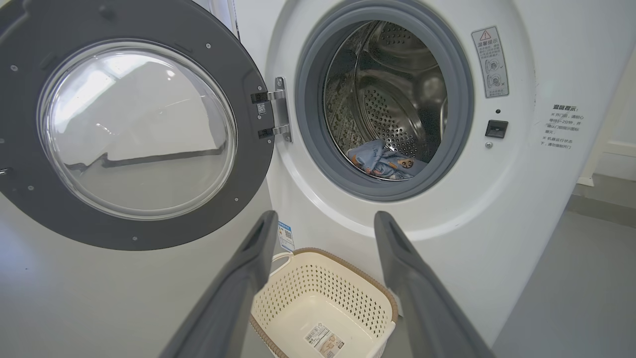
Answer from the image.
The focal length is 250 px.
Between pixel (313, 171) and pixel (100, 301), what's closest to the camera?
pixel (313, 171)

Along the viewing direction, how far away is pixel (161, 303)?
630 millimeters

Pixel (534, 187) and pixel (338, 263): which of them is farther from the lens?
pixel (338, 263)

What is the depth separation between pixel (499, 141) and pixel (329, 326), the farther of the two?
238 millimeters

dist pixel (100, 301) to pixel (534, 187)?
989 millimeters

